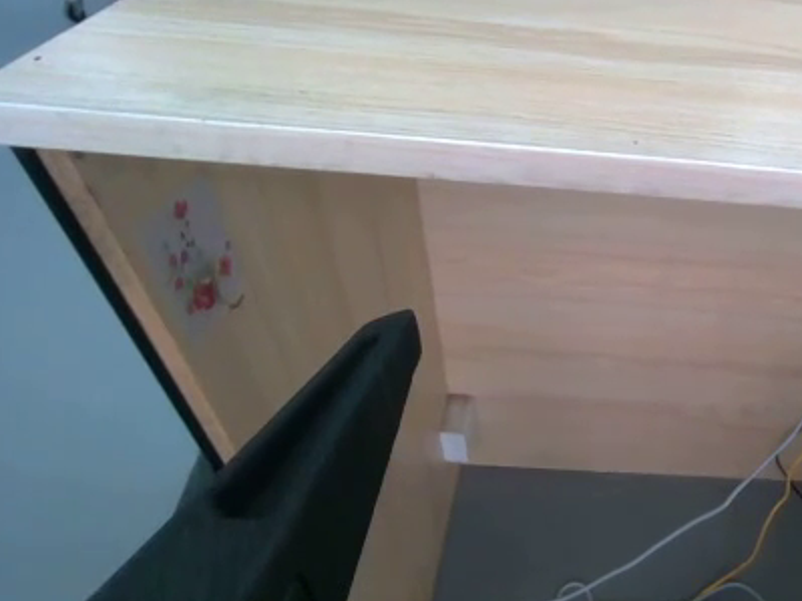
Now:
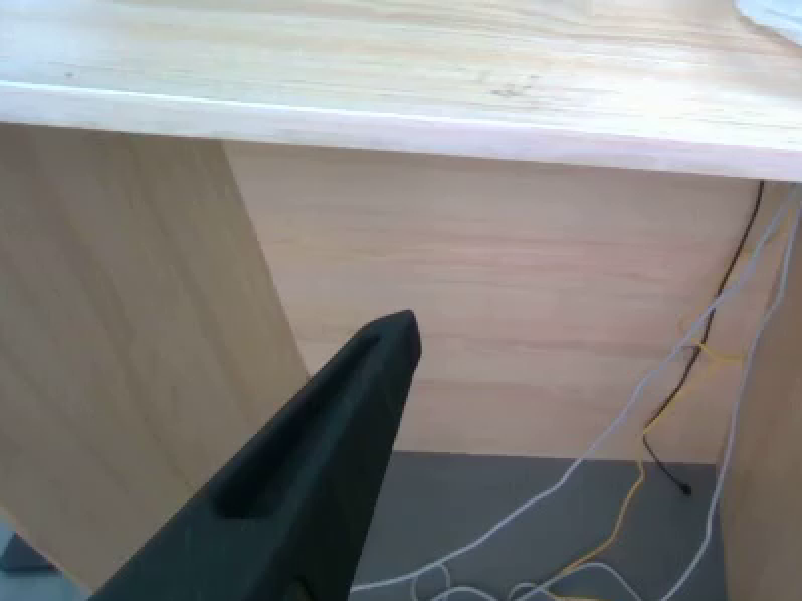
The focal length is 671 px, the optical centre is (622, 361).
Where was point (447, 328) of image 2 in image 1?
[599, 348]
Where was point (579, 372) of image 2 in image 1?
[726, 392]
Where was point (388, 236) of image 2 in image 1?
[564, 257]
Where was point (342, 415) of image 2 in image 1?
on the gripper
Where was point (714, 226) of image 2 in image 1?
out of view
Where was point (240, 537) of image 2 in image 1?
on the gripper
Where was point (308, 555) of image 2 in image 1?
on the gripper
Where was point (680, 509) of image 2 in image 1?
out of view
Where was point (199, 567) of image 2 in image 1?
on the gripper
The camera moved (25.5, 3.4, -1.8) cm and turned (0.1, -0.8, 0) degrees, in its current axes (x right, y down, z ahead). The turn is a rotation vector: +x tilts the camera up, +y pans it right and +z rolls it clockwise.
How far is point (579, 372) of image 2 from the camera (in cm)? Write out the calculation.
In image 1: (726, 392)
Lens distortion: small
With the camera's turn undone = (726, 392) rotated by (-0.1, 0.8, 0) degrees = (736, 393)
Parallax in x = 736 - 579 = 157 px
Pixels from centre = 736 - 622 = 114 px
Depth = (focal length * move right - pixels from centre * move ahead) / parallax = (671 * 25.5 - 114 * (-1.8)) / 157 = (17110.5 - (-205.2)) / 157 = 17315.7 / 157 = 110.3 cm
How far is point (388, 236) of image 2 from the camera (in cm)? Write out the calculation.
In image 1: (564, 257)
Lens distortion: small
With the camera's turn undone = (564, 257) rotated by (-0.1, 0.8, 0) degrees = (573, 258)
Parallax in x = 573 - 388 = 185 px
Pixels from centre = 573 - 622 = -49 px
Depth = (focal length * move right - pixels from centre * move ahead) / parallax = (671 * 25.5 - (-49) * (-1.8)) / 185 = (17110.5 - 88.2) / 185 = 17022.3 / 185 = 92.0 cm
